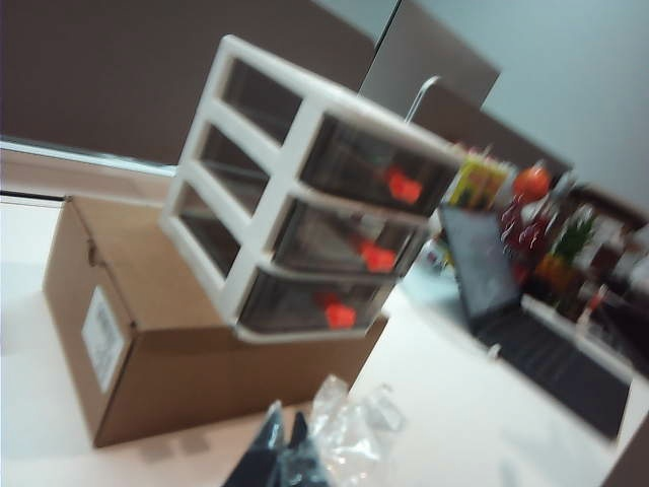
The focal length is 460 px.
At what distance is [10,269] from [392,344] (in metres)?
0.425

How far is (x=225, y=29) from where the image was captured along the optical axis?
2.190 feet

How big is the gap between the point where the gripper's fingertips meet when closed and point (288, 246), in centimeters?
20.5

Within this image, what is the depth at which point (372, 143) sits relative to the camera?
0.278 meters

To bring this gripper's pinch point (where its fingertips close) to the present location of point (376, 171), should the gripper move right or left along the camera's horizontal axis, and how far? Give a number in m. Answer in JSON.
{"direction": "right", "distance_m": 0.037}

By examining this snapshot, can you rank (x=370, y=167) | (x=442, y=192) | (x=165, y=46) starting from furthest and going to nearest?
(x=165, y=46), (x=442, y=192), (x=370, y=167)

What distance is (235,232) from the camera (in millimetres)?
323

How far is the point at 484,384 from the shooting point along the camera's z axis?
620 millimetres

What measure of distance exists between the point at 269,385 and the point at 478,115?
0.965 m

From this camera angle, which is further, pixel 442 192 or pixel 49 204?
pixel 49 204

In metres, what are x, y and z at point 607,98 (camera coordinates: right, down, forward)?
(1.362, -0.723, 2.293)

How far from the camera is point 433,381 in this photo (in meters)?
0.564

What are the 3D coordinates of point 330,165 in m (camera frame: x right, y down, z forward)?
(-0.002, -0.048, 0.280)

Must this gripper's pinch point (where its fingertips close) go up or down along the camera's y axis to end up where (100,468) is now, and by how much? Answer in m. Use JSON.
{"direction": "down", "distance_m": 0.099}

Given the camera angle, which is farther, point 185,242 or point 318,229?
point 185,242

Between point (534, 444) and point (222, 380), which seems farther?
point (534, 444)

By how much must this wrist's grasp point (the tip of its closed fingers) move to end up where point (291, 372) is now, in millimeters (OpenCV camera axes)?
(-26, 69, 290)

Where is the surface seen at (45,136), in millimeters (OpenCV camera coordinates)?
(-380, -143, 610)

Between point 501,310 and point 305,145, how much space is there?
0.702m

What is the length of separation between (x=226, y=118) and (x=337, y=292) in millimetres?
156

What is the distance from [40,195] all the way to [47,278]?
0.623 ft

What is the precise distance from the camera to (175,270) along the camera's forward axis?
341 millimetres

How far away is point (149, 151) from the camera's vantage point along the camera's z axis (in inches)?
27.84

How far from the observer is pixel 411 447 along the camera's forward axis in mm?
434

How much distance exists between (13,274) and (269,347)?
239 millimetres

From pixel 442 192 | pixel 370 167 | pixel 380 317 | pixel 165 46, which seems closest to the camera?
pixel 370 167

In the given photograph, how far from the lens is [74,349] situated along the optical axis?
0.330 meters
